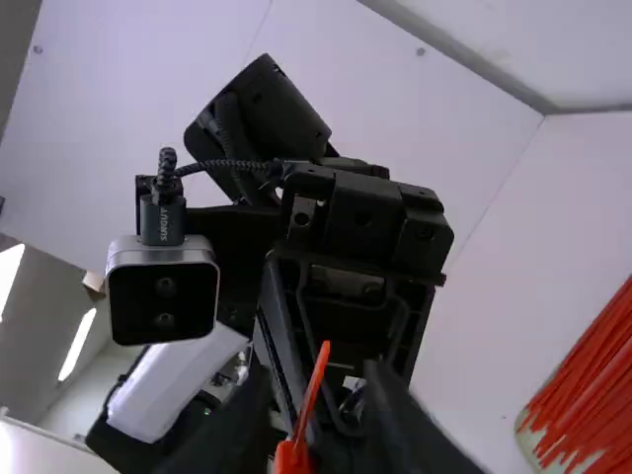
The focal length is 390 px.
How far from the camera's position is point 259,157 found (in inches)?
8.49

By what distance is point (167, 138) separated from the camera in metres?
0.795

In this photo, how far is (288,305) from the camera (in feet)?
0.453

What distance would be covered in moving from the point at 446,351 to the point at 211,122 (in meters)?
0.688

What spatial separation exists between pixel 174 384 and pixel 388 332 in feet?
0.811

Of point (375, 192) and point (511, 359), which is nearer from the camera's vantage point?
point (375, 192)

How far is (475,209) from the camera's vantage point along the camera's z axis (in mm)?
862

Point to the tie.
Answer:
(313, 387)

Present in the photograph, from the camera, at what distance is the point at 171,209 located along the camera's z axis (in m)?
0.150

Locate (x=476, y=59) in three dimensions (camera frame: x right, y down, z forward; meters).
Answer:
(0.325, -0.372, 0.785)

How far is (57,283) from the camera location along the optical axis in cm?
333.7

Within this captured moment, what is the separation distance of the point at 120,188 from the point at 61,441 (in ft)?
12.186

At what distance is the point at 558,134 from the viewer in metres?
0.751

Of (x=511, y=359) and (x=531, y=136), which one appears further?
(x=531, y=136)

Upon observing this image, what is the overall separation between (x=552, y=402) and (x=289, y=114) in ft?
1.679

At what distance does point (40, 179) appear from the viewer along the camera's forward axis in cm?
80.4

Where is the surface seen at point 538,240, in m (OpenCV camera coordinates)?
(0.383, -0.002, 0.666)

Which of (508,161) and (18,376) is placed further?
(18,376)
